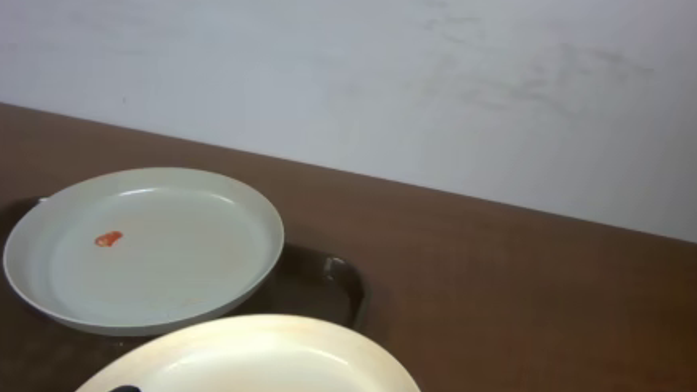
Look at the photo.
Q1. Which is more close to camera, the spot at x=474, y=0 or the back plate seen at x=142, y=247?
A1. The back plate seen at x=142, y=247

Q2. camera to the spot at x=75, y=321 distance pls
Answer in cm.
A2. 32.7 centimetres

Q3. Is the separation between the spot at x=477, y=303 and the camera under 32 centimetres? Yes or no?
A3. No

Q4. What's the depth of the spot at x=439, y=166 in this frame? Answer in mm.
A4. 624 millimetres

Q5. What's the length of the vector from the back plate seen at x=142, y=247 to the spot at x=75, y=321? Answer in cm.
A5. 9.6 centimetres

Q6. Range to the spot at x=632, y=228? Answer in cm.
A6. 61.3 centimetres

